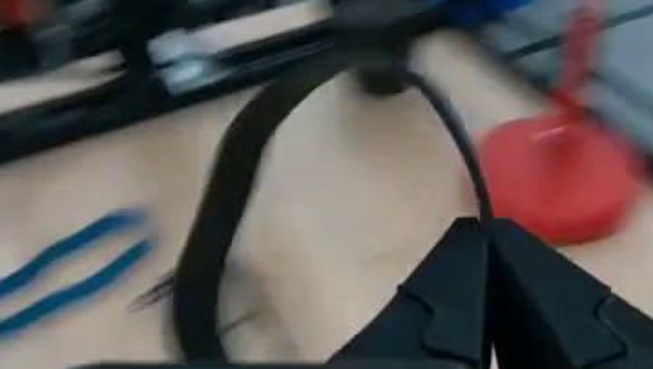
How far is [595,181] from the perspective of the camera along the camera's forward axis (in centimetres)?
45.8

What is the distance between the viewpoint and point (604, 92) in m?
1.901

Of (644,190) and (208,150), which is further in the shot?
(208,150)

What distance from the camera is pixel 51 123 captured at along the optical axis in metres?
0.643

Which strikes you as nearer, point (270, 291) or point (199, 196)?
point (270, 291)

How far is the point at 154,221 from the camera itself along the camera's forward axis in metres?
0.541

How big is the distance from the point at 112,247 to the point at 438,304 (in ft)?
1.612

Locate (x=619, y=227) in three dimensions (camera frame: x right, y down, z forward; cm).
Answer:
(23.5, 3.6, 44.8)

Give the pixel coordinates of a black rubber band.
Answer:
[232, 174]

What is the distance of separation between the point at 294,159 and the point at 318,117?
0.231 ft

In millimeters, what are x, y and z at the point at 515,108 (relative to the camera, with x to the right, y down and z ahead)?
(197, -79, 592)

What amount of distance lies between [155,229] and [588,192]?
36.2cm

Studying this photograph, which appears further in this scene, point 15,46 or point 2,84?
point 15,46

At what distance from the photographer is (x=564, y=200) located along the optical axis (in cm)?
44.9

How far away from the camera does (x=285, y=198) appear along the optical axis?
21.25 inches

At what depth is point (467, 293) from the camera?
74 millimetres

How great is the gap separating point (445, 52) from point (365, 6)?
5.50 inches

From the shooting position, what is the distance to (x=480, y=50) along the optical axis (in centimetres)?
67.4
